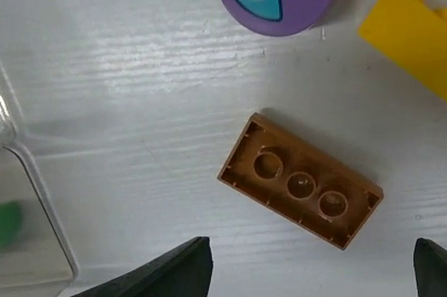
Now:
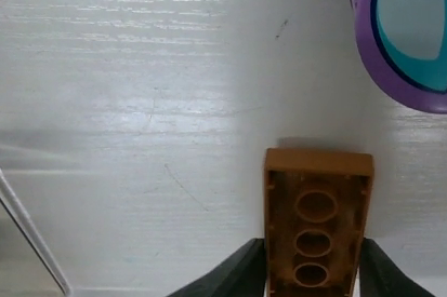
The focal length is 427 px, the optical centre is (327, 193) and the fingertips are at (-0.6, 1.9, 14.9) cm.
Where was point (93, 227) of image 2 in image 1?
[95, 203]
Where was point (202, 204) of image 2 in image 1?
[171, 172]
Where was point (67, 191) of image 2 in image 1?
[78, 171]
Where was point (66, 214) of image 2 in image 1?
[76, 192]
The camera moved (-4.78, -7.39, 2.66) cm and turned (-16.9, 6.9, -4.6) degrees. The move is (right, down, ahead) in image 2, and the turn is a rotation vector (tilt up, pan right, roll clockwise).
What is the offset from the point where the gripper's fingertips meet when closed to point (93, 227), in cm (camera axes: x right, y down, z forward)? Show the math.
Same point in image 1: (95, 203)
Lens distortion: small
Without the rotation = (95, 203) rotated by (16.9, -6.9, 4.6) degrees = (15, 46)
Disparity in y = 46 - 227 = -181 px
Pixels from centre = 46 - 193 = -147 px
Depth = (focal length × move down - pixels from centre × move ahead) / disparity = (427 × (-7.39) - (-147) × 2.66) / (-181) = (-3155.53 - (-391.02)) / (-181) = -2764.51 / (-181) = 15.3 cm
Right of the camera = (x - centre x) × depth / focal length = (93 - 327) × 15.3 / 427 = -8.4 cm
Down from the camera = (y - centre y) × depth / focal length = (227 - 193) × 15.3 / 427 = 1.2 cm
Offset = (right, down, depth) - fingertips = (-8.4, 1.2, 15.3) - (-0.6, 1.9, 14.9) = (-7.8, -0.7, 0.4) cm
Between the fingers? no
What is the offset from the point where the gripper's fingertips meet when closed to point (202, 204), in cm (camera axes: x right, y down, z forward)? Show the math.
Same point in image 1: (171, 172)
Lens distortion: small
Without the rotation = (171, 172) rotated by (16.9, -6.9, 4.6) degrees = (104, 18)
Disparity in y = 18 - 204 = -186 px
Pixels from centre = 18 - 193 = -175 px
Depth = (focal length × move down - pixels from centre × move ahead) / disparity = (427 × (-7.39) - (-175) × 2.66) / (-186) = (-3155.53 - (-465.5)) / (-186) = -2690.03 / (-186) = 14.5 cm
Right of the camera = (x - centre x) × depth / focal length = (202 - 327) × 14.5 / 427 = -4.2 cm
Down from the camera = (y - centre y) × depth / focal length = (204 - 193) × 14.5 / 427 = 0.4 cm
Offset = (right, down, depth) - fingertips = (-4.2, 0.4, 14.5) - (-0.6, 1.9, 14.9) = (-3.6, -1.5, -0.4) cm
Between the fingers? maybe
